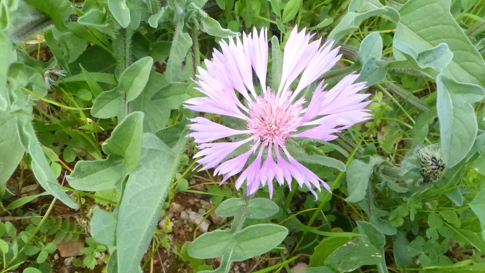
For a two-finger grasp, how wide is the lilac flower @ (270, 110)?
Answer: 5.8cm
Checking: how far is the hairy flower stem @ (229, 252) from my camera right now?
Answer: 14.9cm
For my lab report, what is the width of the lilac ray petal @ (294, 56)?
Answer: 0.8cm
